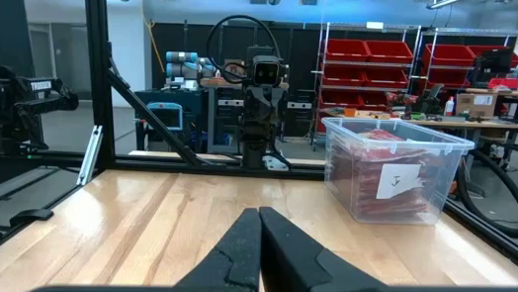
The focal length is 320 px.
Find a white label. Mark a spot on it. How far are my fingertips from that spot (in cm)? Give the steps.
Where the fingertips would meet: pixel (255, 219), depth ~ 10.9 cm
White label: pixel (399, 179), depth ~ 51.2 cm
Ahead = object depth - fingertip depth = 51.2 - 10.9 = 40.3 cm
Right of the fingertips ~ 27.2 cm
Down from the fingertips ~ 0.4 cm
Straight-line distance = sqrt(ahead**2 + right**2 + down**2) = sqrt(40.3**2 + 27.2**2 + 0.4**2) = 48.6 cm
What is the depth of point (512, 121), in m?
3.089
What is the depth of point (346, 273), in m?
0.062
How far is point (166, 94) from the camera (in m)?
2.704
